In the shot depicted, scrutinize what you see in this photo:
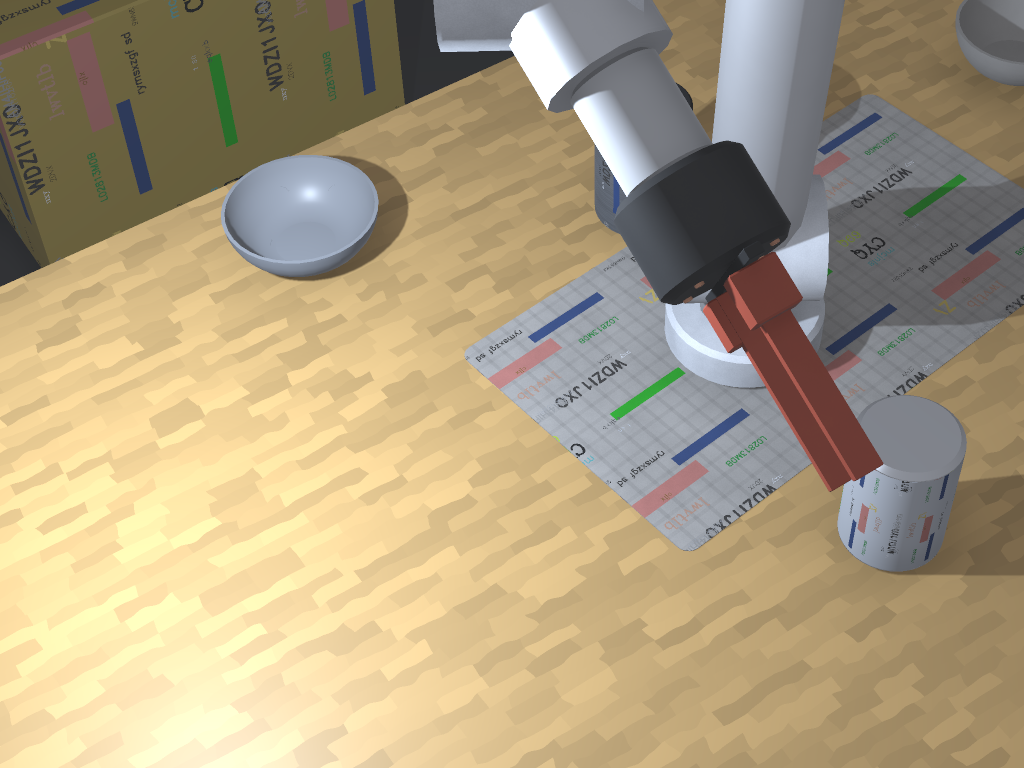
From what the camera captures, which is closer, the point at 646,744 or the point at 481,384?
the point at 646,744

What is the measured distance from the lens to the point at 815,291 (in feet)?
4.16

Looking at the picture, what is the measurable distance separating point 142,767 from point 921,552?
1.777 ft

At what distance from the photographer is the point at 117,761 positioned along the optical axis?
1.14 meters

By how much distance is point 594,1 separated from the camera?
2.719ft

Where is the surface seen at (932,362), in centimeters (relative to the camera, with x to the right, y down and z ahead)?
(32.3, -1.6, 134.0)

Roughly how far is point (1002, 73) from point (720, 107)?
476 millimetres

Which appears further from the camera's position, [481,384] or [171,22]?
[171,22]

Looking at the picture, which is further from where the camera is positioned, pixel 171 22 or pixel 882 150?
pixel 171 22

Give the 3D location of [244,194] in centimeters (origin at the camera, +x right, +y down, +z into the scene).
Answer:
(-22.2, -15.7, 144.7)

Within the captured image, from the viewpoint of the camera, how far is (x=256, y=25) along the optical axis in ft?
8.48

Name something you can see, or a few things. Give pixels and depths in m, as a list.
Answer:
- can (906,487): 1.140 m

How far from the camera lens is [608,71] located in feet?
2.74

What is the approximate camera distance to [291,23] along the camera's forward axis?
2.62 m

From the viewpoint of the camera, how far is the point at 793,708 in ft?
3.77

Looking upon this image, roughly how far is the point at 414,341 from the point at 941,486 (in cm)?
43.7

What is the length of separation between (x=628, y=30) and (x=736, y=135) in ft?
1.07

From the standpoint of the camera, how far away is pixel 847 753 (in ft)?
3.69
